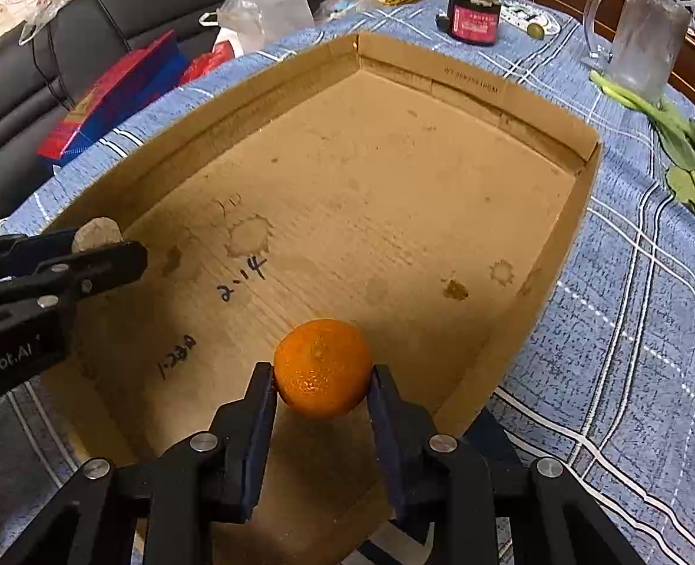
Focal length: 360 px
Comparing how far the orange near (324, 367) and the cardboard box near (442, 246) are from the camera, the farther is the cardboard box.
From the lens, the spot at (466, 459) is about 3 inches away.
Relative to the camera, the spot at (217, 77) sits at a depth of 10 inches.
The spot at (360, 265) is at a depth of 7 inches.
